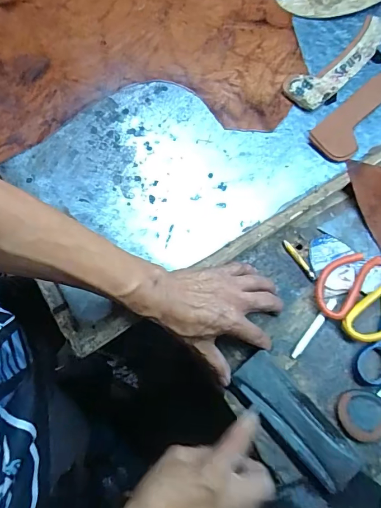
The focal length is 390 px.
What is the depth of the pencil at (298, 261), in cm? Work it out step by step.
Opposite edges: (283, 240), (315, 279)
Real span across the view ≈ 6.3 cm
Span in the image = √((315 - 283)² + (279 - 240)²) = 50 px
Distance from the camera = focal length × real span / span in the image = 390 × 6.3 / 50 = 49.1 cm
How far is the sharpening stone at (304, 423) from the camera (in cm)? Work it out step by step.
Opposite edges: (241, 365), (348, 483)
Real span across the view ≈ 17.5 cm
Span in the image = √((348 - 241)² + (483 - 365)²) = 159 px
Distance from the camera = focal length × real span / span in the image = 390 × 17.5 / 159 = 42.9 cm
